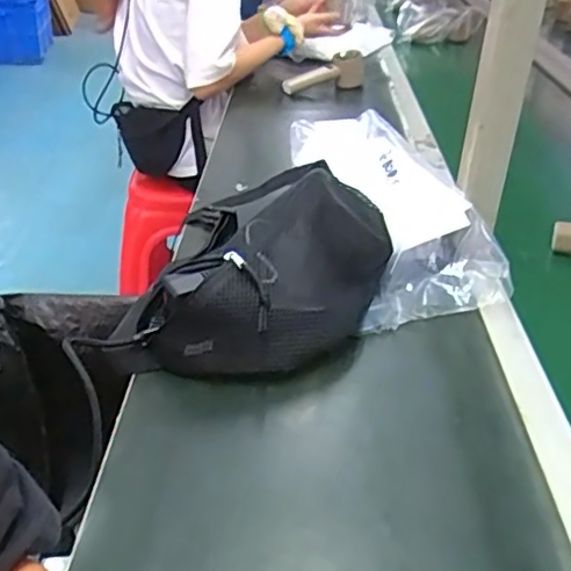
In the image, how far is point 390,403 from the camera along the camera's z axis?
540 mm

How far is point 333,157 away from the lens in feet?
2.716

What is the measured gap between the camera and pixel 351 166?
2.629ft

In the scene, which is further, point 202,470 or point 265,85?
point 265,85

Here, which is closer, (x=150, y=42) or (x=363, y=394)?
(x=363, y=394)

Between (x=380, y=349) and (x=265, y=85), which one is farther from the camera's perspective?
(x=265, y=85)

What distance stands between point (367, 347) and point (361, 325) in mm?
31

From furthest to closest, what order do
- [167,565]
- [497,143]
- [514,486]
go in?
[497,143]
[514,486]
[167,565]

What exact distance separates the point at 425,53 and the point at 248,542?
1.448 meters

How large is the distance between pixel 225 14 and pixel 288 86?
0.564 ft

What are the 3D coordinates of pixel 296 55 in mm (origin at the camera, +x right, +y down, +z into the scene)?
(23, -486, 1418)

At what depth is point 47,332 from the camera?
884mm

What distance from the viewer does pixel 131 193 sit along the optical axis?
5.044 ft

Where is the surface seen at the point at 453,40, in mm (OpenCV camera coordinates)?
(397, -583, 1599)

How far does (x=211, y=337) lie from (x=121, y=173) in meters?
2.438

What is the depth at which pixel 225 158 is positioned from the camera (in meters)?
1.181

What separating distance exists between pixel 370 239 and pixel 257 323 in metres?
0.171

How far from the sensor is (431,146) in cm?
103.0

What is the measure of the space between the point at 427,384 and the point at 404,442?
0.069 m

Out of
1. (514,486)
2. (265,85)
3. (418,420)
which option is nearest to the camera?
(514,486)

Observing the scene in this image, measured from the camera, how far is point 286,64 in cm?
141.2

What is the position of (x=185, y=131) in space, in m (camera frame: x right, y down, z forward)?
(-0.205, -0.314, 1.375)

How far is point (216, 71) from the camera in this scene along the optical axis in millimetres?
1222
